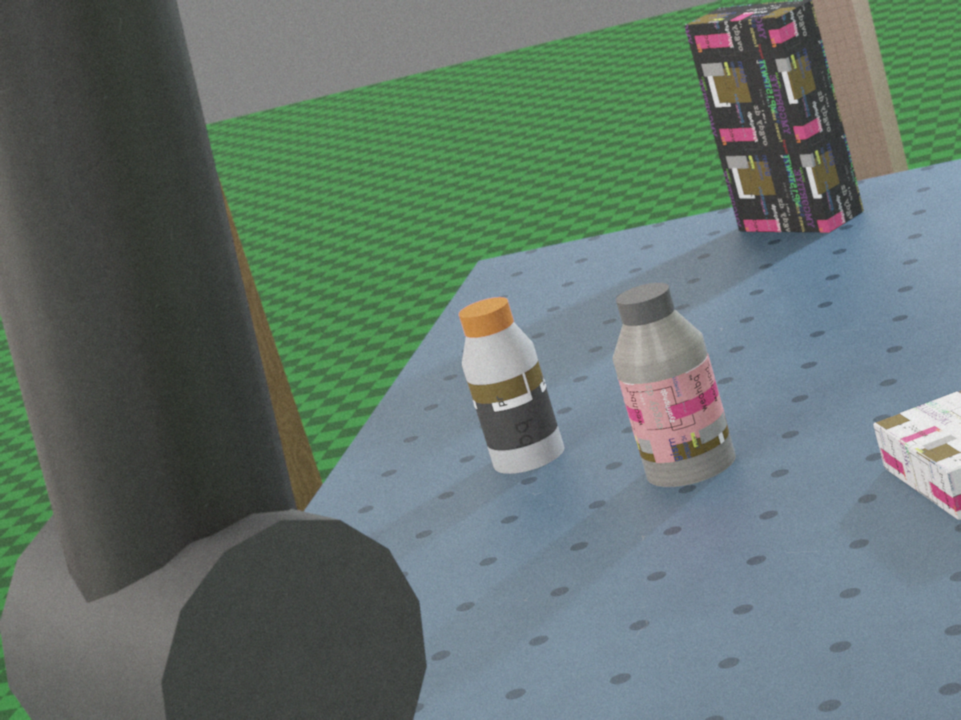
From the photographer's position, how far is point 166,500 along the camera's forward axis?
755 mm

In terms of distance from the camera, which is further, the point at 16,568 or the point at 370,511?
the point at 370,511

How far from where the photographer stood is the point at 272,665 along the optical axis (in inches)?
29.84

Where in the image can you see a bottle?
(508, 389)

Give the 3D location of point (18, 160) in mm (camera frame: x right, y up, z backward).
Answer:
(-149, 64, -728)

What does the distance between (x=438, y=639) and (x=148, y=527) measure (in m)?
0.41

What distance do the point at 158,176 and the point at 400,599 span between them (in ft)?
0.56

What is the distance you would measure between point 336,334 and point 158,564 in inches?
127.06

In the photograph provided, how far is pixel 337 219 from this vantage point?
4783mm

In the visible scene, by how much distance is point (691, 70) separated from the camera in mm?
5138

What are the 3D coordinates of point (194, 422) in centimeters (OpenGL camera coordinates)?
(-9.5, -2.1, -75.3)

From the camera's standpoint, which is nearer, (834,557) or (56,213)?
(56,213)

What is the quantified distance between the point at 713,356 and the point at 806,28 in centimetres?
28.0

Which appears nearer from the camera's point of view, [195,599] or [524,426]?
[195,599]

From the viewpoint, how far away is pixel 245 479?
767 mm

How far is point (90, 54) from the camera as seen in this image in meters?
0.72

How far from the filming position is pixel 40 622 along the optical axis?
31.52 inches

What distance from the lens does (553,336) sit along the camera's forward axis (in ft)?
5.11
